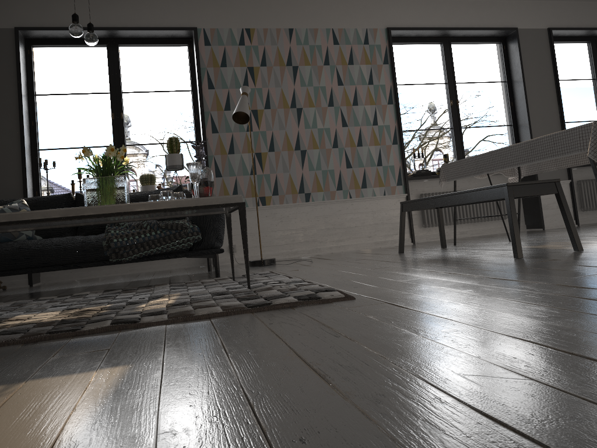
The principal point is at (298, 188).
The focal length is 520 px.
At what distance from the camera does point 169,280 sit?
4175 mm

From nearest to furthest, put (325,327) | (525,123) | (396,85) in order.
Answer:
(325,327) → (396,85) → (525,123)

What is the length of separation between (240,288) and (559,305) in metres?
1.62

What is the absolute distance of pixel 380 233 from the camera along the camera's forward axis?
19.6ft

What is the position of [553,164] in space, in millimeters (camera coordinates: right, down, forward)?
(2304, -221, 4660)

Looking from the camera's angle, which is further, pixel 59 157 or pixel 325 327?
pixel 59 157

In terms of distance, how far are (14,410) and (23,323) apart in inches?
49.6

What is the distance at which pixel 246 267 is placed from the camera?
8.68 ft

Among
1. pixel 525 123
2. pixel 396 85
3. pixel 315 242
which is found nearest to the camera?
pixel 315 242

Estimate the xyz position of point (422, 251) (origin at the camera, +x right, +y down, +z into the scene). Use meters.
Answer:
(1.09, 0.55, 4.54)

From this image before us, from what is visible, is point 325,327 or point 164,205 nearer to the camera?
point 325,327

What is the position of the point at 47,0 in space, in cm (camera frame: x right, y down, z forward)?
(-262, -196, 537)

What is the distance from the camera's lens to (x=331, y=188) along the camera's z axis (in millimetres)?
5898

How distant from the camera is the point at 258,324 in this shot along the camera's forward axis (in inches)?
66.5

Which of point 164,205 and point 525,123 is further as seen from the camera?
point 525,123

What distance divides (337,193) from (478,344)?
4.76 m

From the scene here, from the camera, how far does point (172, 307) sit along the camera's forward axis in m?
2.16

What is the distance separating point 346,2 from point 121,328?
5.26 metres

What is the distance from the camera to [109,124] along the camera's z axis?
35.1 meters

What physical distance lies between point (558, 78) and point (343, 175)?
3.25 m

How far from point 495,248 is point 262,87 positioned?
3.10m

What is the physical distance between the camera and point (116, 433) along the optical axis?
2.71ft

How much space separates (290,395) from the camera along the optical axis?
0.93 m
